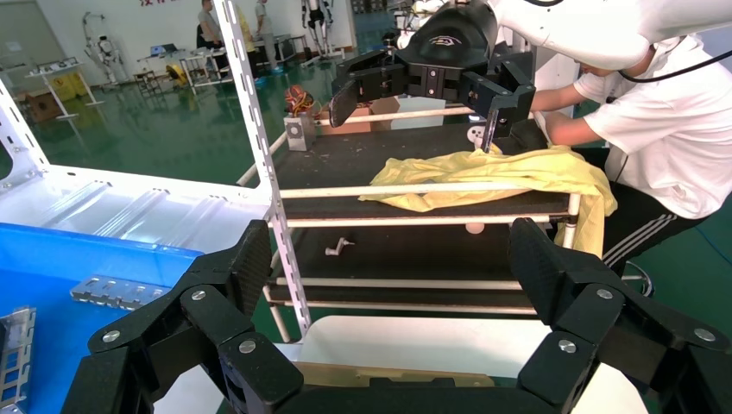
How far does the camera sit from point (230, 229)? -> 62.5 centimeters
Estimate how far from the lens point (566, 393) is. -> 7.2 centimeters
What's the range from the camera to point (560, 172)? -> 102.0 centimeters
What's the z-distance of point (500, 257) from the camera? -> 148.9 centimeters
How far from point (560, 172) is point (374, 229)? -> 88.6 centimeters
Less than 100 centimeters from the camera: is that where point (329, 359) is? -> yes
